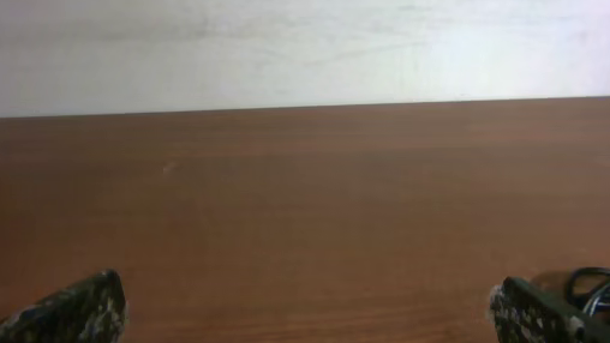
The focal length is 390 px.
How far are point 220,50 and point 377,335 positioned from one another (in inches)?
18.27

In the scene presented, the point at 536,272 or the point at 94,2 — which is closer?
the point at 536,272

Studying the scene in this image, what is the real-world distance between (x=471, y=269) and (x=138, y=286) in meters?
0.28

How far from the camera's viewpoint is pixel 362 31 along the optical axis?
566mm

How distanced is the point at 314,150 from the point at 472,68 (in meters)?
0.29

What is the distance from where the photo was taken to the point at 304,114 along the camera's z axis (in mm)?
603

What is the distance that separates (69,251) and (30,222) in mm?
78

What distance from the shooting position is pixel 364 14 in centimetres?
55.3

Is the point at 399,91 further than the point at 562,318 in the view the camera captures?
Yes

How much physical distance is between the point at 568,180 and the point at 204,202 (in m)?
0.40

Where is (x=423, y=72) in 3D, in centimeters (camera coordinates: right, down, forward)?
(18.5, -15.5, 59.7)

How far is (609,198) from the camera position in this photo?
0.39m

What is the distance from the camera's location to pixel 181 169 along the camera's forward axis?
0.48 metres

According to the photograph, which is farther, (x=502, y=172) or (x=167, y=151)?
(x=167, y=151)

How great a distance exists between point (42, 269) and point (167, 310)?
0.443ft

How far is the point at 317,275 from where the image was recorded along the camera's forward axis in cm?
33.0

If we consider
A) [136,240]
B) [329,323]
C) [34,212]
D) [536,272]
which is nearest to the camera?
[329,323]

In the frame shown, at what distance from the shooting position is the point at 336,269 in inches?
13.13

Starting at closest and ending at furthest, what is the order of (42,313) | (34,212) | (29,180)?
(42,313) → (34,212) → (29,180)

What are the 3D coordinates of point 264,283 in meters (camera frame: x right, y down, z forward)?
(-0.033, 0.092, 0.324)

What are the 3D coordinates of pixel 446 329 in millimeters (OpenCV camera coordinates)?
(101, 113, 279)

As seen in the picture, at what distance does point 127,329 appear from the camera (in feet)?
0.97

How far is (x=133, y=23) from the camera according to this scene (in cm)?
56.7
